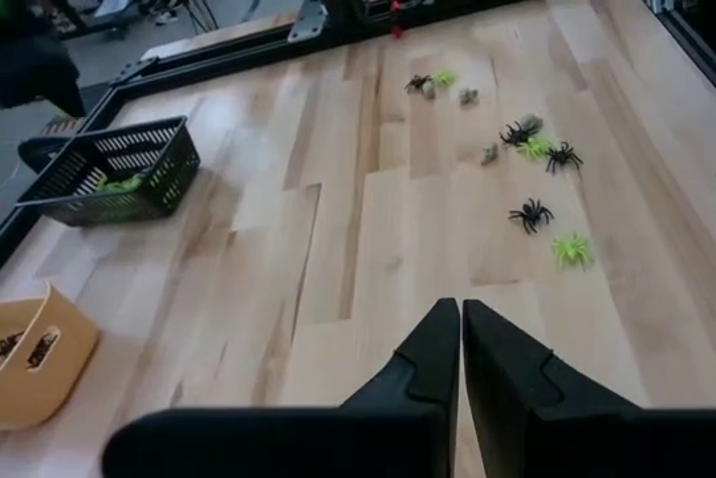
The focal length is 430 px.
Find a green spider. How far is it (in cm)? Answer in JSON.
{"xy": [572, 254], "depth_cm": 29.8}
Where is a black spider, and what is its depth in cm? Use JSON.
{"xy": [531, 213], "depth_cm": 32.8}
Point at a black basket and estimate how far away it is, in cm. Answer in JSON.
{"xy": [135, 150], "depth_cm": 48.4}
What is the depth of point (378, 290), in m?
0.319
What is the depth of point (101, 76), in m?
2.961
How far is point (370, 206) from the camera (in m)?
0.377
